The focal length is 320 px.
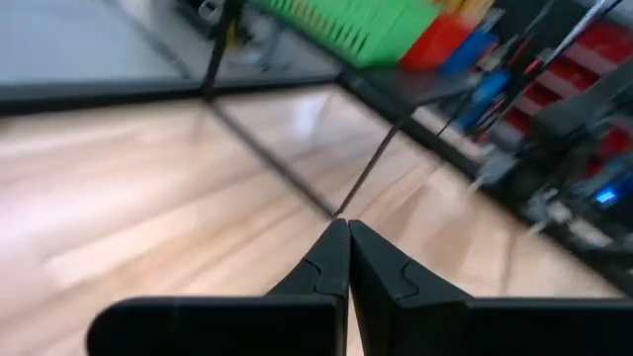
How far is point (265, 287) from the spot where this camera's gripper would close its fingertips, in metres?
0.14

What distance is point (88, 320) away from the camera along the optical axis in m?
0.17

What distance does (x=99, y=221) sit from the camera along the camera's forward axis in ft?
0.70

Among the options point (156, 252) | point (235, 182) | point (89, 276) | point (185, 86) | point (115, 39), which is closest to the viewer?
point (89, 276)

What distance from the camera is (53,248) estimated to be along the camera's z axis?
187mm

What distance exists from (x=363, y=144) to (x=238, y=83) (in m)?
0.19

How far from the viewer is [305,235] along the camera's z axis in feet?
0.93

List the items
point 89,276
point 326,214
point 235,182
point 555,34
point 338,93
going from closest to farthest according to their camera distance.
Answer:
1. point 89,276
2. point 235,182
3. point 326,214
4. point 338,93
5. point 555,34

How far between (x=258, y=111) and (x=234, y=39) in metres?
2.79

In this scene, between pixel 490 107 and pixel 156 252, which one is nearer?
pixel 156 252

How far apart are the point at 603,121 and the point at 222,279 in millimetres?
529

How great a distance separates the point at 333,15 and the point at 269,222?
0.17 meters

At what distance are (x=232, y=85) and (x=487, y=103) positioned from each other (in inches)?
139.39

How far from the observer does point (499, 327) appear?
35mm

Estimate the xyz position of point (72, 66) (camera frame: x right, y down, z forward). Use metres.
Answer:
(-1.285, -0.595, 1.652)

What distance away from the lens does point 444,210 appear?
1.396 feet

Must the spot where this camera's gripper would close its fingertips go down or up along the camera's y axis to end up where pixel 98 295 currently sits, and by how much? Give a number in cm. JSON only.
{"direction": "down", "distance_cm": 4.5}

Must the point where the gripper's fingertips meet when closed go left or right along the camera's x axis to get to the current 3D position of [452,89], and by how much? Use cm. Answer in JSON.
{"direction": "right", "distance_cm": 13.0}

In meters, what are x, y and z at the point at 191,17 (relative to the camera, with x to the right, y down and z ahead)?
(-1.099, -1.408, 2.735)

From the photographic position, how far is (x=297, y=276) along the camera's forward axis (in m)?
0.07

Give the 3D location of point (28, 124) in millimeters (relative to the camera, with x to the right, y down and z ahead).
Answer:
(-226, -44, 246)

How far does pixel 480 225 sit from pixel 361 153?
189 mm

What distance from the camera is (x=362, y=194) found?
371 millimetres

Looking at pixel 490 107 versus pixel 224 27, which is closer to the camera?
pixel 224 27

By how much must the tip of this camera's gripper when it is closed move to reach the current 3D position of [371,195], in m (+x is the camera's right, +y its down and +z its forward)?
(0.051, -0.002, 0.268)

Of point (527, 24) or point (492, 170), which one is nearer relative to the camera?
point (492, 170)

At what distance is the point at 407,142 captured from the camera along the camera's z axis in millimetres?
552
